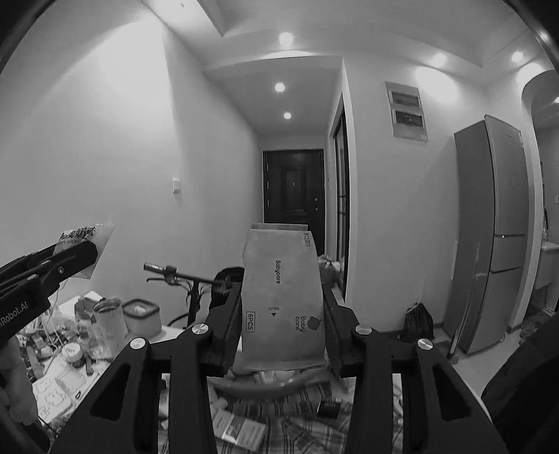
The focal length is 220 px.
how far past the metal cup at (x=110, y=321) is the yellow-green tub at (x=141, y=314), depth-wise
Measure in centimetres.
14.9 centimeters
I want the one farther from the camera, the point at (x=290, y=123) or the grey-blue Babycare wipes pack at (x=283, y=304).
The point at (x=290, y=123)
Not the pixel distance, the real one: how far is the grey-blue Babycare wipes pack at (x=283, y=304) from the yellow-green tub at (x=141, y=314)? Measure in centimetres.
59.4 centimeters
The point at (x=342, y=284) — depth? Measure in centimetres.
256.3 centimeters
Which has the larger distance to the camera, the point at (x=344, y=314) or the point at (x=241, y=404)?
The point at (x=241, y=404)
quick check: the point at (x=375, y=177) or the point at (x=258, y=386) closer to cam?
The point at (x=258, y=386)
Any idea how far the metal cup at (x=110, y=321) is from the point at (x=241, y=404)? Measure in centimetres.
33.8 centimeters
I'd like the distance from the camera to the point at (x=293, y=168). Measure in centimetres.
402.1 centimeters
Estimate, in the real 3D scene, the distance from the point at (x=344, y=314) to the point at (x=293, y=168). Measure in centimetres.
415.7 centimeters
